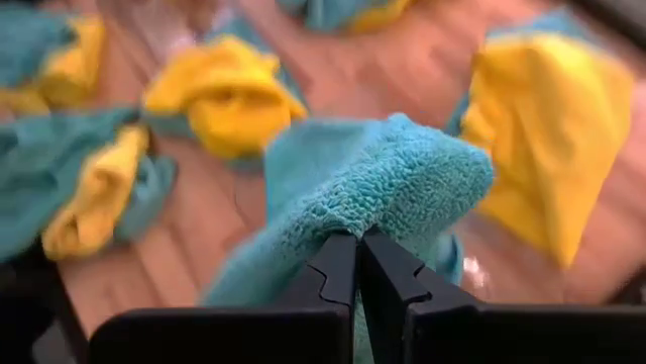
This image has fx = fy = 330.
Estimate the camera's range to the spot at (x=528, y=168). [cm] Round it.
That's 33 cm.

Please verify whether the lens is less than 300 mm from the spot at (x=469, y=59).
No.

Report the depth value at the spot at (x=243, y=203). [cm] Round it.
That's 40 cm.

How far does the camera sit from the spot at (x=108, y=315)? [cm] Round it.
I'd estimate 38 cm.

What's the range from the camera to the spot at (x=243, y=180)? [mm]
412 mm from the camera.

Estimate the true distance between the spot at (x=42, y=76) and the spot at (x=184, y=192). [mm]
About 251 mm, straight-line.

